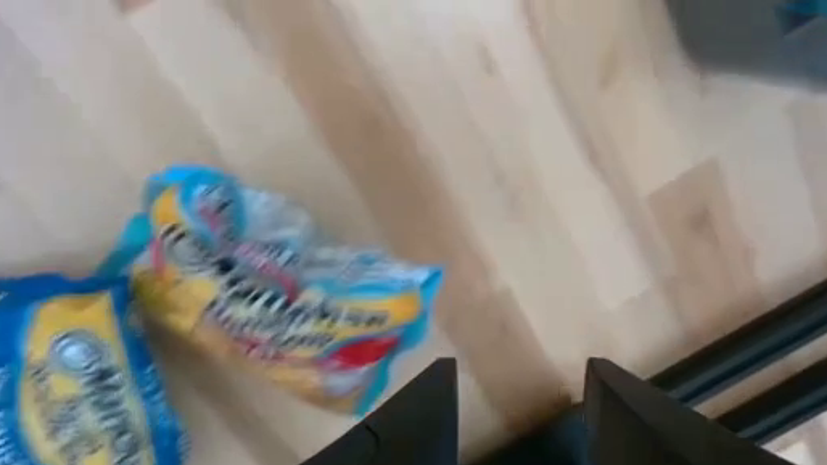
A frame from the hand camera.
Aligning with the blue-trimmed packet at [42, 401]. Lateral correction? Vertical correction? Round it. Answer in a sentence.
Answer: Pointing the fingers straight at the blue-trimmed packet at [42, 401] calls for a shift of 19 centimetres left and 6 centimetres down.
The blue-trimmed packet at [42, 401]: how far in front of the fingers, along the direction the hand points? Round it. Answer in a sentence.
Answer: In the gripper's forward direction, the gap from the tips to the blue-trimmed packet at [42, 401] measures 9 centimetres.
